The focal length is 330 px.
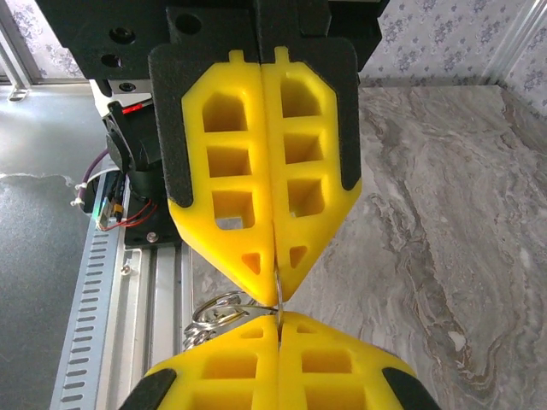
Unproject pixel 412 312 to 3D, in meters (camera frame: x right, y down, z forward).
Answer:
(0.163, 0.126, 0.392)

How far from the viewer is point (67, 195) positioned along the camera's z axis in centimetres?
46.2

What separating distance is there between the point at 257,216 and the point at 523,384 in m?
0.420

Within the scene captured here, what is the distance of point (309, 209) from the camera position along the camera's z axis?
98 mm

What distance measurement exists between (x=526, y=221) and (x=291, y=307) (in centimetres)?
38.9

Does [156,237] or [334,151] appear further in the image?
[156,237]

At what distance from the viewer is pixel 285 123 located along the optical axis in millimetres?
85

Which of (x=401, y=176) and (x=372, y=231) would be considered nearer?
(x=372, y=231)

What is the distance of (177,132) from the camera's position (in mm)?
80

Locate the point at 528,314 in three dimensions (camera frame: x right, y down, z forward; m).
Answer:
(0.309, 0.133, 0.402)

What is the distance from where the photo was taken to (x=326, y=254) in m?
0.435

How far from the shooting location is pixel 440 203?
1.670 ft

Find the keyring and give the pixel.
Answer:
[214, 312]

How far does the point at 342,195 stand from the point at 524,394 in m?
0.401

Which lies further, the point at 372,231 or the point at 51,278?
the point at 372,231

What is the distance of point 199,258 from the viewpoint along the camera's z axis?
1.359ft

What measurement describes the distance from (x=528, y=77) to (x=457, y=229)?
510 millimetres

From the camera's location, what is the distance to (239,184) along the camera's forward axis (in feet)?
0.275
